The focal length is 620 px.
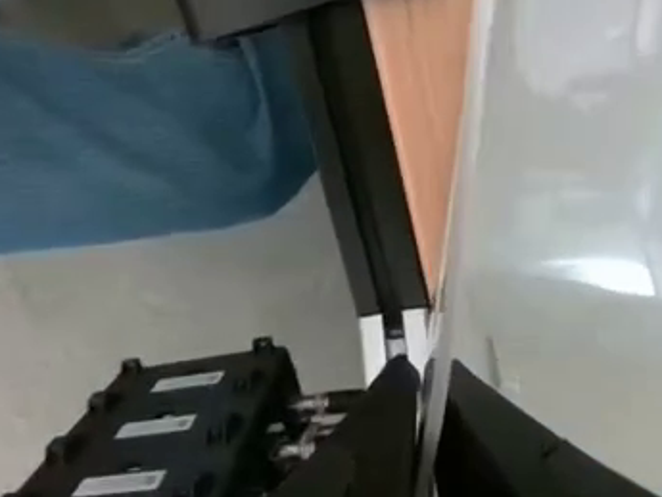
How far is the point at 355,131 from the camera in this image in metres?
0.16

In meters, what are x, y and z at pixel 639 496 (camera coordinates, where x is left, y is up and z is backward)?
(-0.031, -0.025, -0.059)

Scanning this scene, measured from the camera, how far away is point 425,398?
9.3 centimetres

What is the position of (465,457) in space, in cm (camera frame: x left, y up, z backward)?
(-1.7, -2.7, -7.7)

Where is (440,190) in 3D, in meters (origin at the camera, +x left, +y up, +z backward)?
(-0.028, 0.015, -0.160)

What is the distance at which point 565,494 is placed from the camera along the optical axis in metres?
0.06

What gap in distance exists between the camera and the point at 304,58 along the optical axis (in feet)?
0.50

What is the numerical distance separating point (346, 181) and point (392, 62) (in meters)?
0.03

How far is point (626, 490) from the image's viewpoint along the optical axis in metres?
0.06

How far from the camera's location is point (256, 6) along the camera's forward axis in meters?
0.15

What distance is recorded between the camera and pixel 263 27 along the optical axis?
155mm

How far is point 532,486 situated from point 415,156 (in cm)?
10.8

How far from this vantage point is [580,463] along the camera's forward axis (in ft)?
0.22

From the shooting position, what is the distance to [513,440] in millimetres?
72
